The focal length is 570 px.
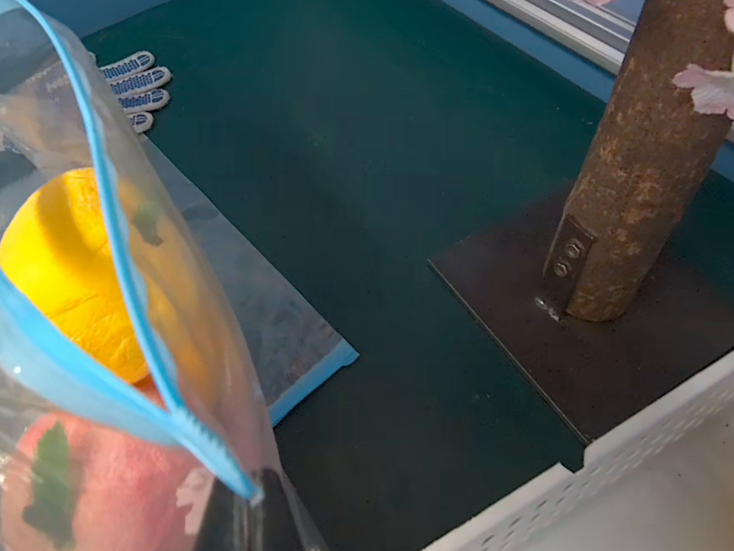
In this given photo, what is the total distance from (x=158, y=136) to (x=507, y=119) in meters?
0.329

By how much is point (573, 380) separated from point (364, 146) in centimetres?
24.1

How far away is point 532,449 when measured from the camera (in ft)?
1.261

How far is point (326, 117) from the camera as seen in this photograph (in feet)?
1.798

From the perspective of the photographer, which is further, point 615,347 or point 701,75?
point 615,347

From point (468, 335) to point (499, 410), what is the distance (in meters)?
0.050

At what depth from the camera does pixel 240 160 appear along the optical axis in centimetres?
51.0

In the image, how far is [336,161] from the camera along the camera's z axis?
1.687 feet

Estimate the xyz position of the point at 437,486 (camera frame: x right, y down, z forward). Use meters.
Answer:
(0.035, 0.111, 0.367)

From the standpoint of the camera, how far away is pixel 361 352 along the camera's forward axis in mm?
411

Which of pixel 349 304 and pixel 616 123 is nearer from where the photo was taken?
pixel 616 123

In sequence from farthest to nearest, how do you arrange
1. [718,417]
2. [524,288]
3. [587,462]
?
[524,288] > [718,417] > [587,462]

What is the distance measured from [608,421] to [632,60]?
7.85 inches

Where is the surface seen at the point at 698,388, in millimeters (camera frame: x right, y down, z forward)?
(148, 46, 324)

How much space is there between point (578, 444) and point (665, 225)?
0.422 feet

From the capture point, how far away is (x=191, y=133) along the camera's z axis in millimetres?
531

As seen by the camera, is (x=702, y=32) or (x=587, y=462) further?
(x=587, y=462)

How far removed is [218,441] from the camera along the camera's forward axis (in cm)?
8.9

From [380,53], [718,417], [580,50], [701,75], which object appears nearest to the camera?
[701,75]

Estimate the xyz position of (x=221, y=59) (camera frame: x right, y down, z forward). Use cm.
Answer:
(-16.3, -22.8, 60.0)

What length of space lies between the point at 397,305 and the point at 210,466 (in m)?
0.348

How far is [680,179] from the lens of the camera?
0.321 m

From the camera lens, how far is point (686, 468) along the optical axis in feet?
1.253
